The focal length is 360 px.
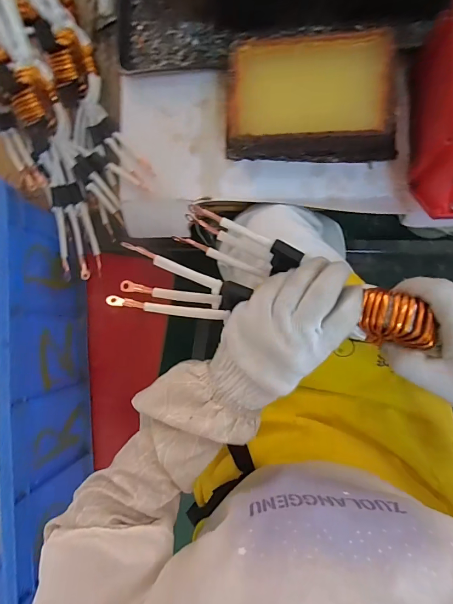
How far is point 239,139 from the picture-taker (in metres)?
0.46

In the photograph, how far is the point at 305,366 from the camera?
28.6 centimetres

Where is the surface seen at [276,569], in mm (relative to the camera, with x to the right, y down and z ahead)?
(30, 160, 214)

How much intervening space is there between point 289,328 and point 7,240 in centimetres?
37.1

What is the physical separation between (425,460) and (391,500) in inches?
6.76

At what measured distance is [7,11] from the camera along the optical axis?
0.48 metres

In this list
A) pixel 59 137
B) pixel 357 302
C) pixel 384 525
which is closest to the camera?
pixel 384 525

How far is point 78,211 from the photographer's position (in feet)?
1.85

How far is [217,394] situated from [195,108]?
435 millimetres

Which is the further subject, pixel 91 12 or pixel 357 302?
pixel 91 12

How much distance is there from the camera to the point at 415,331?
303mm

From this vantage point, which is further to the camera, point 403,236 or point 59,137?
point 403,236

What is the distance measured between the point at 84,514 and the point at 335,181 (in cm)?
48.0

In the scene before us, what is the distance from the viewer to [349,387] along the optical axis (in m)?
0.42

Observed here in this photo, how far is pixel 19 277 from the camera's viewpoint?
467mm

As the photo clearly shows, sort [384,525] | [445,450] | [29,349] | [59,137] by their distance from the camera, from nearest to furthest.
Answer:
1. [384,525]
2. [445,450]
3. [29,349]
4. [59,137]

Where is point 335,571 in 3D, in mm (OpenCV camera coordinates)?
(65, 161, 213)

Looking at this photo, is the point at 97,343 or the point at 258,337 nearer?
the point at 258,337

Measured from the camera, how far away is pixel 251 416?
0.32m

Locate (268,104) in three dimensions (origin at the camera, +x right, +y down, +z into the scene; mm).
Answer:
(53, -250, 454)

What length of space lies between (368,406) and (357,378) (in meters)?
0.03

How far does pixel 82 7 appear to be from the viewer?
578 millimetres

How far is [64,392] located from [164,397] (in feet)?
1.06
